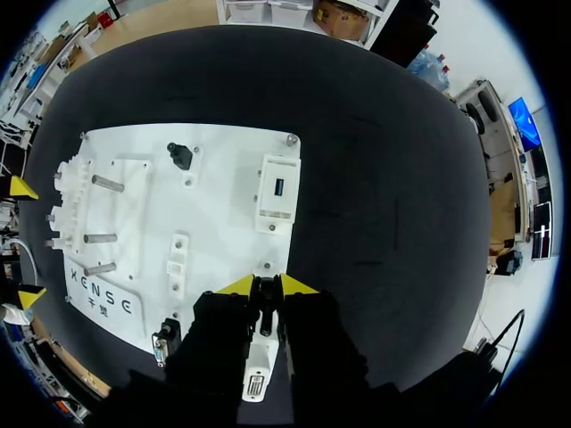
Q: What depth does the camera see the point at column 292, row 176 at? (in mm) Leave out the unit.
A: 134
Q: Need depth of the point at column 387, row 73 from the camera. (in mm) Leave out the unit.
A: 193
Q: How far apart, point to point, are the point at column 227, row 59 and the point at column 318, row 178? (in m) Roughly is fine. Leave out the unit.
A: 0.19
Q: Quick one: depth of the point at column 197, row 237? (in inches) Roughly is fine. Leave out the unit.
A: 6
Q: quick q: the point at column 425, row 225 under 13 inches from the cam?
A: Yes.
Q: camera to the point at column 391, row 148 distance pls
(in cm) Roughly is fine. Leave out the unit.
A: 18
